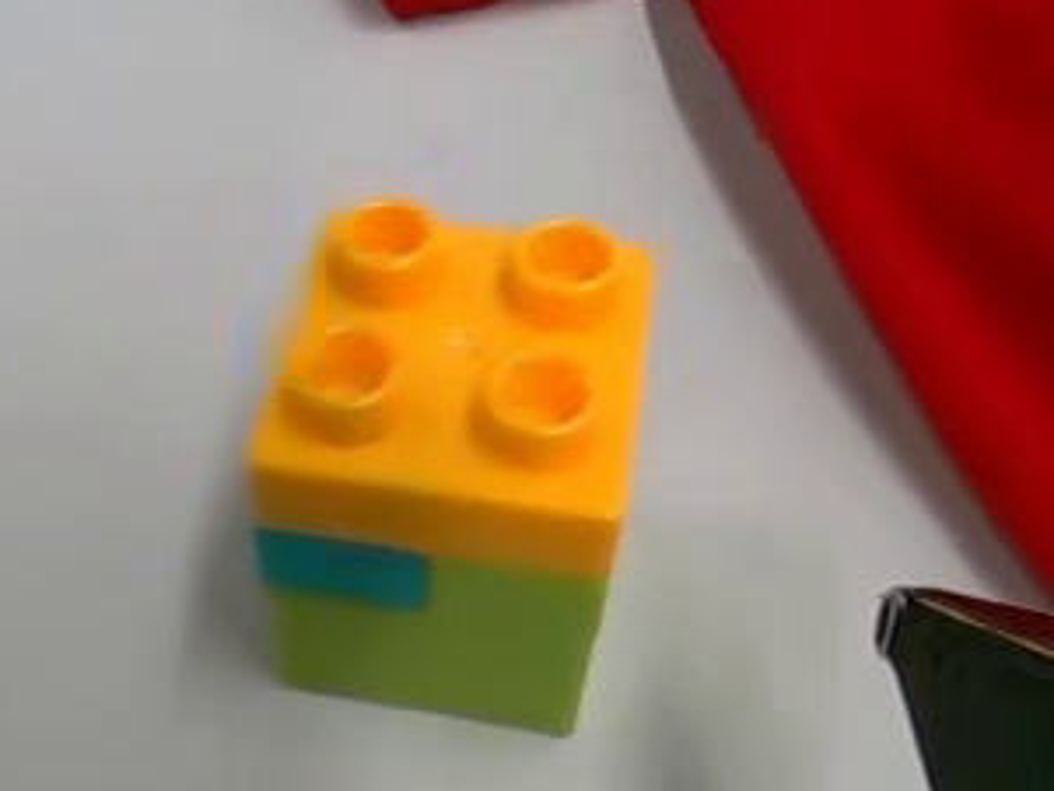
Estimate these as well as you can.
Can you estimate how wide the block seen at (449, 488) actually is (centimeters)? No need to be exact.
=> 3 cm
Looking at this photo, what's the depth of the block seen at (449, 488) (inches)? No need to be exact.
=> 4 in
